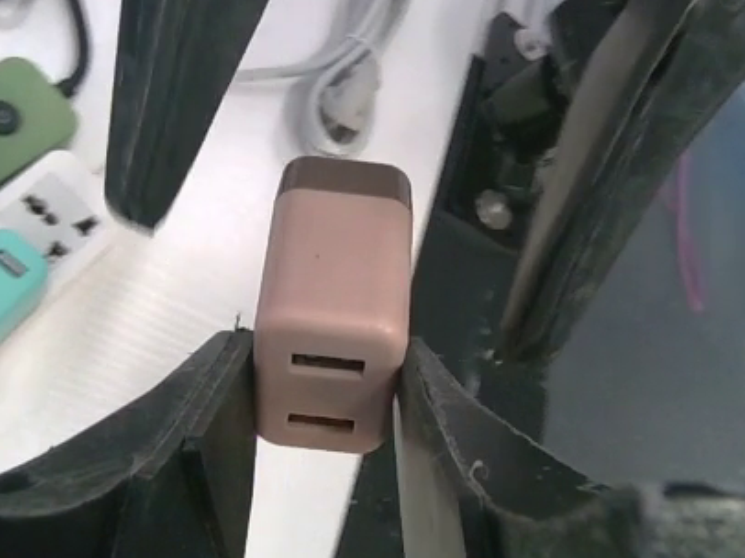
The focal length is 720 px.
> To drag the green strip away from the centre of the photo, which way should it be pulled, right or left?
left
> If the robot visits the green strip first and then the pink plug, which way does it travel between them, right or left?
right
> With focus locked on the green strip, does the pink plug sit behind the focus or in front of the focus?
in front of the focus
